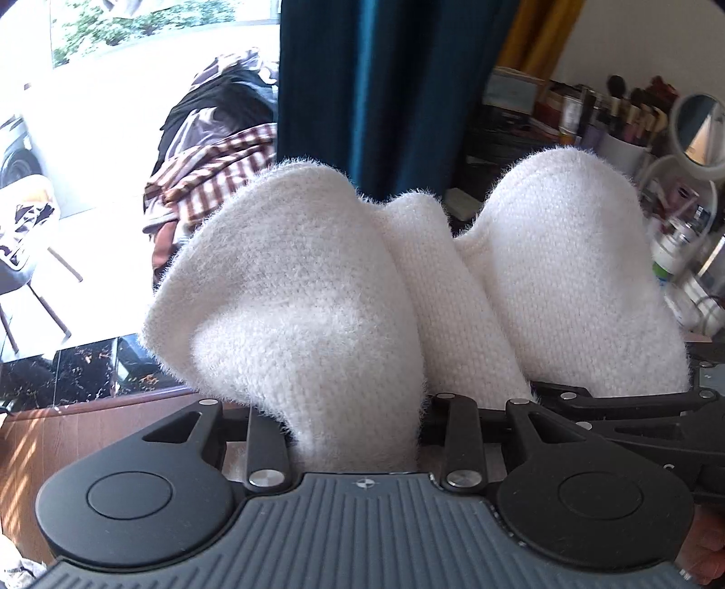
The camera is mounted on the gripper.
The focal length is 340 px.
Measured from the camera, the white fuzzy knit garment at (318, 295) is 9 centimetres away.
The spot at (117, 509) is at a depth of 4 centimetres.
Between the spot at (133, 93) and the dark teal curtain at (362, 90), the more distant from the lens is the spot at (133, 93).
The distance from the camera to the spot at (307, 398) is 8 centimetres.
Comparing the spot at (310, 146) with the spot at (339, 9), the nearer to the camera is the spot at (339, 9).
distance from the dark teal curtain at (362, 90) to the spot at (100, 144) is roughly 180 centimetres
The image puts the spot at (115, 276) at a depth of 116 centimetres.
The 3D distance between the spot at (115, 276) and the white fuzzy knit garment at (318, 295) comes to 151 centimetres.
